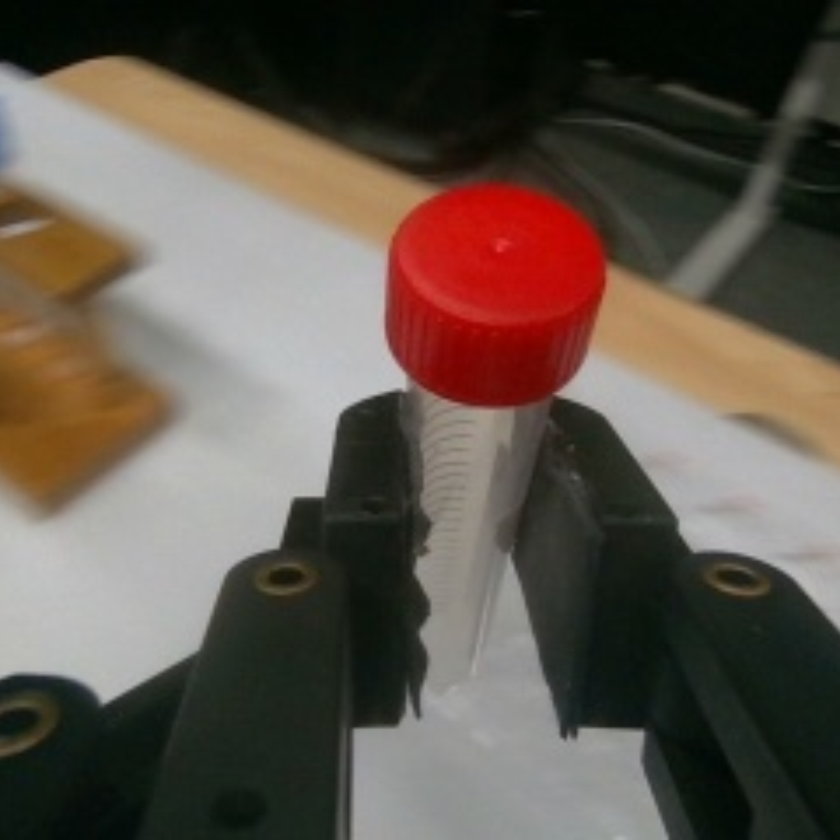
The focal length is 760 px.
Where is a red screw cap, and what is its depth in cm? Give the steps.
Position in the image: (498, 264)
Edges: (495, 187), (495, 404)
Size in the image = 404 − 187 = 217 px
Physical size ≈ 1.8 cm
Depth = focal length × physical size ÷ size in the image = 760 × 1.8 ÷ 217 = 6.3 cm
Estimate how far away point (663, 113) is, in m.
1.886
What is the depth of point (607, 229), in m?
1.560
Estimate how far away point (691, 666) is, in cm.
6.3
